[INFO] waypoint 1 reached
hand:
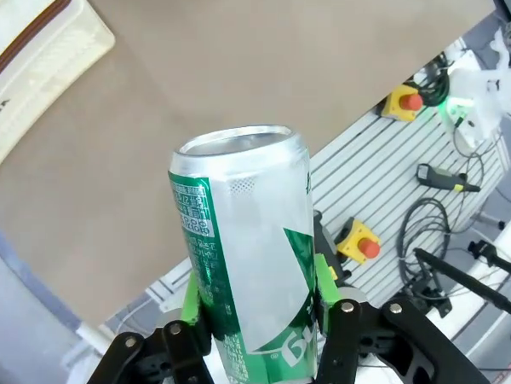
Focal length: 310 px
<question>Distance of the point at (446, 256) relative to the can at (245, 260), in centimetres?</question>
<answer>92.3 cm</answer>
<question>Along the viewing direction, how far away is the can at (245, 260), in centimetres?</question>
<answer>10.4 cm</answer>
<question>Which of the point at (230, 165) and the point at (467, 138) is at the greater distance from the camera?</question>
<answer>the point at (467, 138)</answer>
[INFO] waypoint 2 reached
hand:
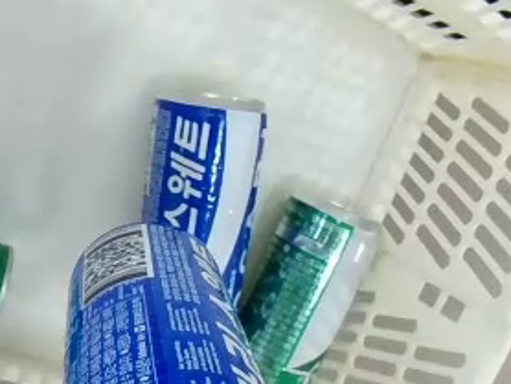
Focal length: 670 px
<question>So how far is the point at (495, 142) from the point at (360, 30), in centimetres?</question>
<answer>9.6 cm</answer>
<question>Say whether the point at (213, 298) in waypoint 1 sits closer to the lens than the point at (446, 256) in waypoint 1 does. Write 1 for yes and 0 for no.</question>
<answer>1</answer>
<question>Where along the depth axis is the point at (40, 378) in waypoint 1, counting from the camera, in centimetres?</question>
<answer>134.1 cm</answer>
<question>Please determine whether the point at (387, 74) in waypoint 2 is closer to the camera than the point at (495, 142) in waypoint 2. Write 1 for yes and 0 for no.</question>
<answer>0</answer>
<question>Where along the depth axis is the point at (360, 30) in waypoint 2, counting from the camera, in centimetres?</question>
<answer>35.4 cm</answer>
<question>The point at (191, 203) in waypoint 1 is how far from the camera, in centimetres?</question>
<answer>10.4 cm</answer>
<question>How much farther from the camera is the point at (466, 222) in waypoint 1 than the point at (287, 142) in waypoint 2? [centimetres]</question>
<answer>43.8 cm</answer>
